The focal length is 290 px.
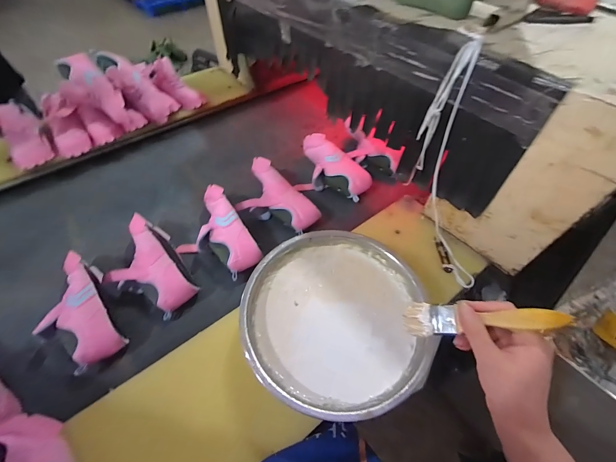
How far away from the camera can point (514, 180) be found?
0.548 metres

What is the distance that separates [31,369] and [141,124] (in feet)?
2.422

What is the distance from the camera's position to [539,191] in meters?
0.524

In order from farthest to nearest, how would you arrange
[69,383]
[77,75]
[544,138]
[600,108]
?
[77,75]
[69,383]
[544,138]
[600,108]

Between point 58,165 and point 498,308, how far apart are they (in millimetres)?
1177

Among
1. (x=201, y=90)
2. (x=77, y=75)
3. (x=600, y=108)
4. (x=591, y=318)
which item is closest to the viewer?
(x=600, y=108)

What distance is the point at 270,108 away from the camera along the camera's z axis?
3.748 feet

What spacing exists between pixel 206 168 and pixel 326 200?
47.7 cm

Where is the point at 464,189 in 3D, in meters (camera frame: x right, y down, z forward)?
(0.348, -0.091, 0.638)

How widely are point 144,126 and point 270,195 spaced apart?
53.6cm

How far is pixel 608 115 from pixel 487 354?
391 millimetres

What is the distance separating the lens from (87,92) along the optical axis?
829 millimetres

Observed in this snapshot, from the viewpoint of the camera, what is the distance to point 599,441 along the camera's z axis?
0.982 metres

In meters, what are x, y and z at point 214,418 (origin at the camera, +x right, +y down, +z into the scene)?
(-0.172, 0.344, 0.528)

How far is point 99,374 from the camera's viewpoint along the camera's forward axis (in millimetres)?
568

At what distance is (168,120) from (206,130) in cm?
13.5

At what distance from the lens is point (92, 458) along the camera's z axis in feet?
1.507

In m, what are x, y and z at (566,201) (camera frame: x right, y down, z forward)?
(0.447, -0.051, 0.498)

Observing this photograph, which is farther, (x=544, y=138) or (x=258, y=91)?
(x=258, y=91)

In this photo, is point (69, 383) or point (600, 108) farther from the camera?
point (69, 383)

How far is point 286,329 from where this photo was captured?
1.752 ft

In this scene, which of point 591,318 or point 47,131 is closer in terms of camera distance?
point 591,318

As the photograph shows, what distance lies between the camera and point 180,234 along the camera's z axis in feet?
2.627
